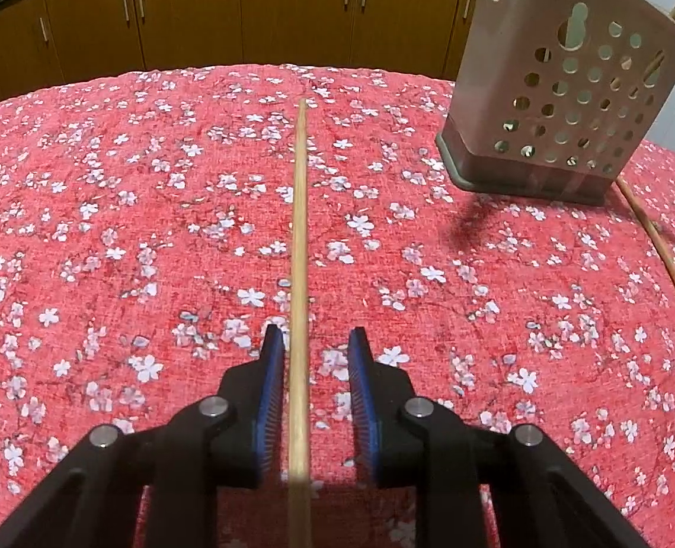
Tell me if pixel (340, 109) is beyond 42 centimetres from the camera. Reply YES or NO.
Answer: NO.
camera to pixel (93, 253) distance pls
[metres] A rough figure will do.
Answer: About 0.14 metres.
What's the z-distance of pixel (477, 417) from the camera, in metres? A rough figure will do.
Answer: About 0.12 metres.
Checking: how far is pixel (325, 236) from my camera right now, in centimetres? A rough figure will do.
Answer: About 16 centimetres.
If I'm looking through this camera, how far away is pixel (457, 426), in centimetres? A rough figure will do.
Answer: About 7 centimetres.
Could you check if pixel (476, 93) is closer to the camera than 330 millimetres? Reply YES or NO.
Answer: YES.
